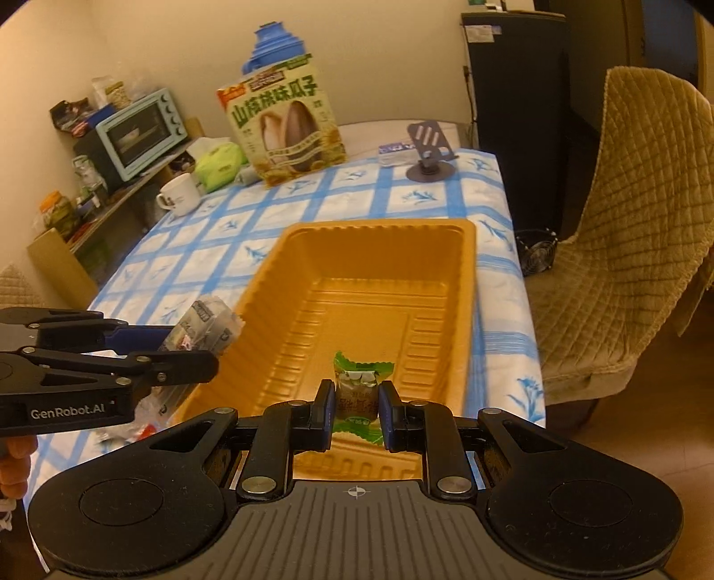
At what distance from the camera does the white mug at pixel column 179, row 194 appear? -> Approximately 67.8 cm.
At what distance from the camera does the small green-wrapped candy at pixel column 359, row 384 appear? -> Approximately 13.2 cm.
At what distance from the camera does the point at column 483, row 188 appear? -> Approximately 47.9 cm.
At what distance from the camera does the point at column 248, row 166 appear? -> Approximately 76.7 cm.
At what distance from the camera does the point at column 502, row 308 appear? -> Approximately 31.3 cm.
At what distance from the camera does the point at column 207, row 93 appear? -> Approximately 117.4 cm.
